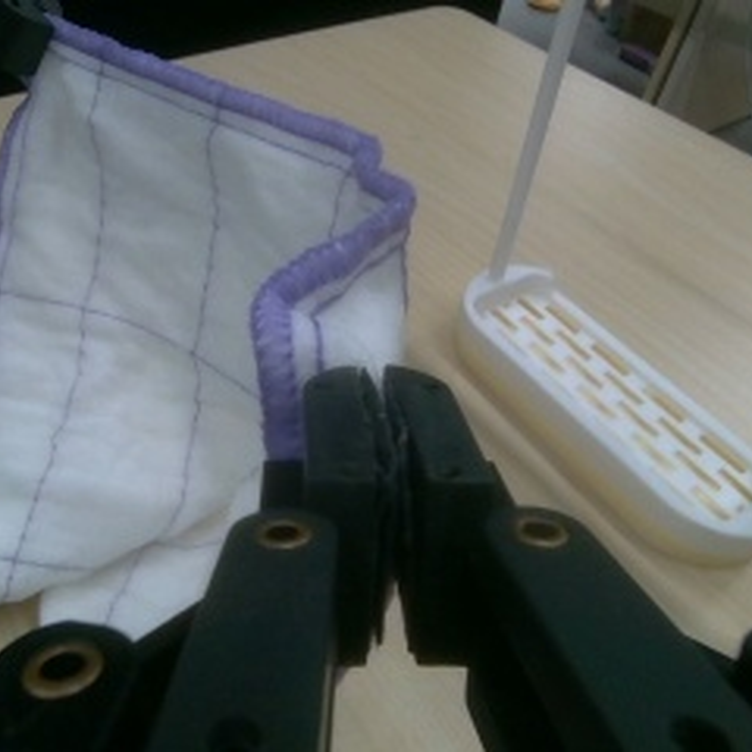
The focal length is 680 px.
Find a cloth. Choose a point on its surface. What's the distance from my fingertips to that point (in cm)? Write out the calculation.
Where the fingertips would meet: at (360, 415), depth ~ 11.2 cm
Cloth: at (189, 258), depth ~ 20.9 cm
Forward = object depth - fingertip depth = 20.9 - 11.2 = 9.7 cm
Right of the fingertips ~ -4.5 cm
Down from the fingertips ~ -4.3 cm
Straight-line distance = sqrt(forward**2 + right**2 + down**2) = sqrt(9.7**2 + (-4.5)**2 + (-4.3)**2) = 11.5 cm
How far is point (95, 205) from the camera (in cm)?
21.4
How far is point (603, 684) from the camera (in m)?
0.050
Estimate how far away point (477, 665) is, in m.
0.074
